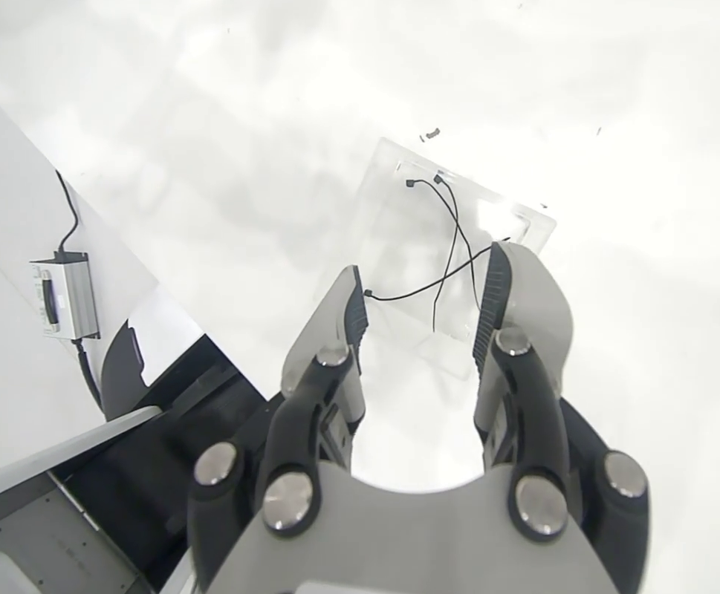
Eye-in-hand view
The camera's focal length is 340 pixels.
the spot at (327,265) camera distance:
22.3 cm
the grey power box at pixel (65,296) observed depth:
120.0 cm
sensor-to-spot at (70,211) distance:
119.5 cm
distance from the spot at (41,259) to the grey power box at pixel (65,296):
21.0 cm
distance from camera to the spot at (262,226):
23.1 cm
